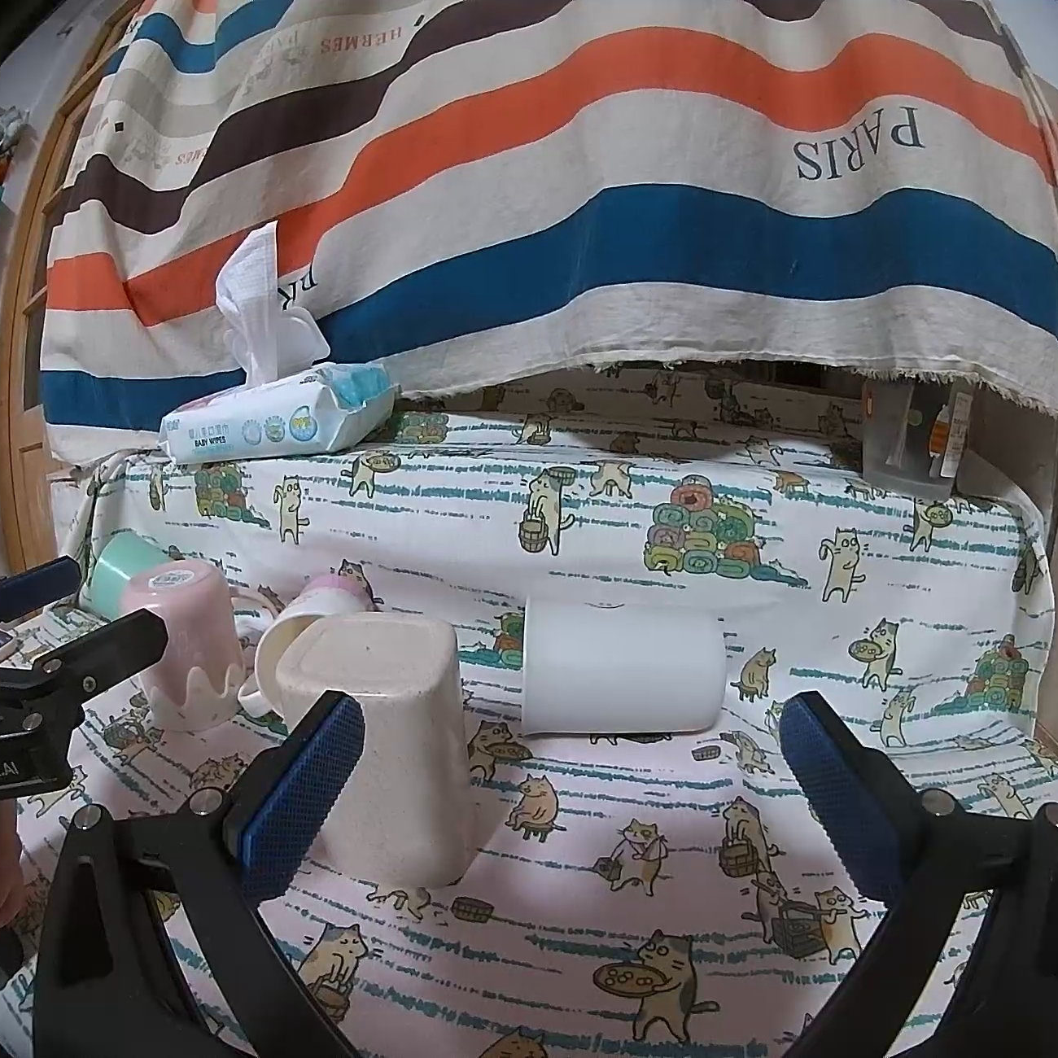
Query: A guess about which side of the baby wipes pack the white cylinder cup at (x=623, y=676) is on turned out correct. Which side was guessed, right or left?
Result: right
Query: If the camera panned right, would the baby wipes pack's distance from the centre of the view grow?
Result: yes
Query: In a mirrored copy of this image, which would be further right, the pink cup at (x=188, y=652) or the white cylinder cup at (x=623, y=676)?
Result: the pink cup
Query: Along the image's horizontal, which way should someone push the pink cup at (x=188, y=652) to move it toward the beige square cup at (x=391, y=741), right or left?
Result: right
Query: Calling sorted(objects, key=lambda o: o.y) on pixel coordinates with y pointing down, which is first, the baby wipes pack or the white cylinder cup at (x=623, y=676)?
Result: the baby wipes pack
